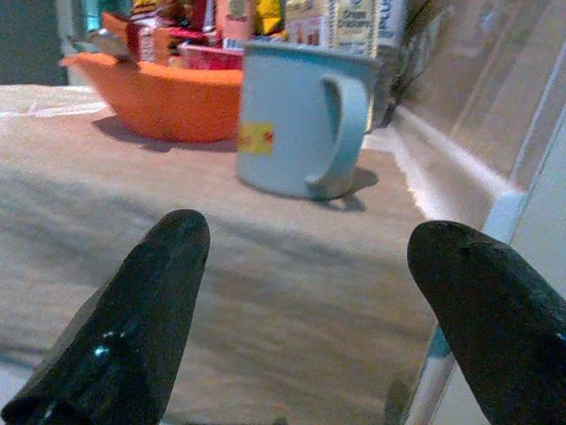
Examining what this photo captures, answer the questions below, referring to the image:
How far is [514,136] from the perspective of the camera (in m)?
0.166

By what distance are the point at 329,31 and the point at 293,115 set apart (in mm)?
304

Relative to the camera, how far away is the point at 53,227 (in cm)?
19.9

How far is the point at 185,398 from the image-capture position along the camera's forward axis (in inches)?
9.07

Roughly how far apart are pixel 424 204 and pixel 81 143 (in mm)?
241

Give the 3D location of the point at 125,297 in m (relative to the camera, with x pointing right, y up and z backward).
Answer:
(-0.028, -0.015, -0.061)

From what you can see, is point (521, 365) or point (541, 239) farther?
point (541, 239)

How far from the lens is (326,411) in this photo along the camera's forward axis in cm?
20.5

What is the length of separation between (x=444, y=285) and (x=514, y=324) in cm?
2.3

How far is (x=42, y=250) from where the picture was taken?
8.10 inches

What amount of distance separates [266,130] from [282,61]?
3.6 cm

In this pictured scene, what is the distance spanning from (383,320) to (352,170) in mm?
78

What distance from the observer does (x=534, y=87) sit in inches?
6.19

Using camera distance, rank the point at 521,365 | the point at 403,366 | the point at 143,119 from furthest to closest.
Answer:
the point at 143,119
the point at 403,366
the point at 521,365

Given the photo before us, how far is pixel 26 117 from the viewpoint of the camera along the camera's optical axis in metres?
0.316

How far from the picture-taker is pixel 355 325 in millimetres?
175

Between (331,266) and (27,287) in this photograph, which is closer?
(331,266)

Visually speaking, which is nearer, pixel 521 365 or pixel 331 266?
pixel 521 365

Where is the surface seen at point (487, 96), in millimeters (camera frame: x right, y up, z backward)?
(119, 67, -210)

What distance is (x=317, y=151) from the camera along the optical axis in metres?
0.187

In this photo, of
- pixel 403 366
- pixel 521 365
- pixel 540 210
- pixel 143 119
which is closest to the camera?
pixel 521 365

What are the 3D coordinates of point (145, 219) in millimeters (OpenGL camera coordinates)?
(-73, -5, -184)

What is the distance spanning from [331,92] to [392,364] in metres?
0.140
